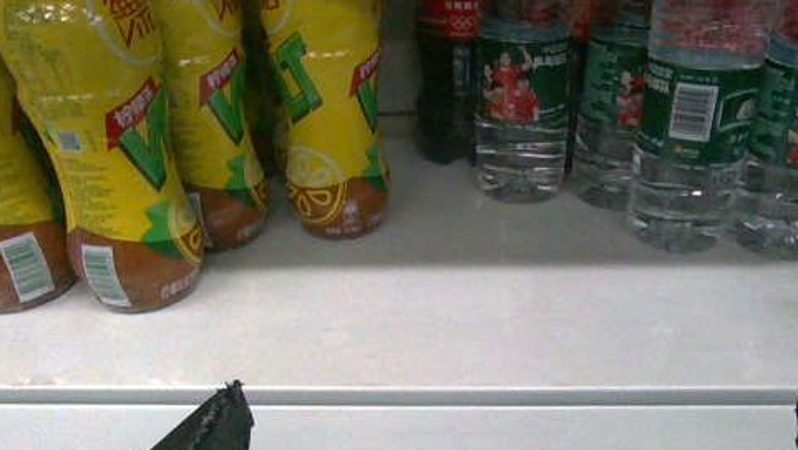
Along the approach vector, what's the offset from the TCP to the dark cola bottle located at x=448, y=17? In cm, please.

41.4

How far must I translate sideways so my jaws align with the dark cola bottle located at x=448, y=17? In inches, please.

left by 0.5

